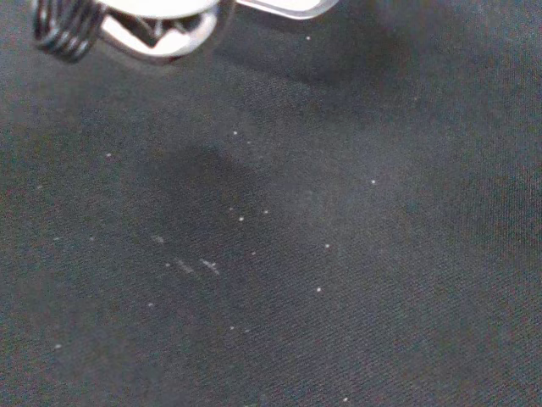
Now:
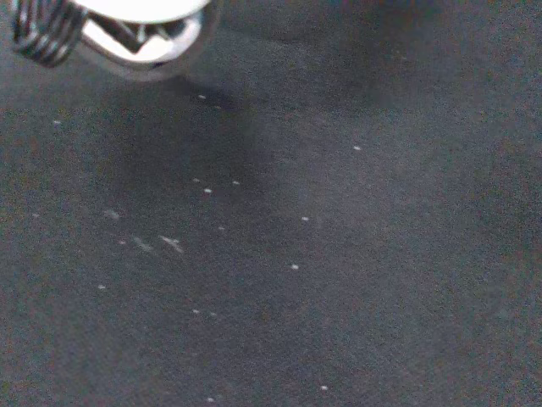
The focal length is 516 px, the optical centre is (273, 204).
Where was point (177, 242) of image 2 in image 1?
[215, 265]
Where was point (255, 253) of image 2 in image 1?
[283, 277]
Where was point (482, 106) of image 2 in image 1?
[486, 145]
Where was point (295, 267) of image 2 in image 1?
[319, 290]
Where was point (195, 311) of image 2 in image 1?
[231, 328]
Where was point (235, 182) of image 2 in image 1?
[264, 212]
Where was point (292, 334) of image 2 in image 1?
[317, 350]
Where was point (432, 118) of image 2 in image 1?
[441, 156]
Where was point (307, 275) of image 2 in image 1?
[330, 297]
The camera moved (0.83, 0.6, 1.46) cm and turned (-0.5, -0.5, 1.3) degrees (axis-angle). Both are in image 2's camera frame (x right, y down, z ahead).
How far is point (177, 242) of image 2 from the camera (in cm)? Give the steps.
In image 1: (215, 265)
Lens distortion: small
Corrected for the turn = (215, 265) rotated by (0.5, 0.5, -1.3) degrees = (221, 262)
Shift in x = 221 − 177 = 44 px
Pixels from centre = 221 − 273 = -52 px
Depth = (focal length × move right − pixels from centre × move ahead) / shift = (516 × 0.83 − (-52) × 1.46) / 44 = (428.28 − (-75.92)) / 44 = 504.2 / 44 = 11.5 cm
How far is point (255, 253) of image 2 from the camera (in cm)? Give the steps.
In image 1: (283, 277)
Lens distortion: small
Corrected for the turn = (283, 277) rotated by (0.5, 0.5, -1.3) degrees = (289, 272)
Shift in x = 289 − 255 = 34 px
Pixels from centre = 289 − 273 = 16 px
Depth = (focal length × move right − pixels from centre × move ahead) / shift = (516 × 0.83 − 16 × 1.46) / 34 = (428.28 − 23.36) / 34 = 404.92 / 34 = 11.9 cm
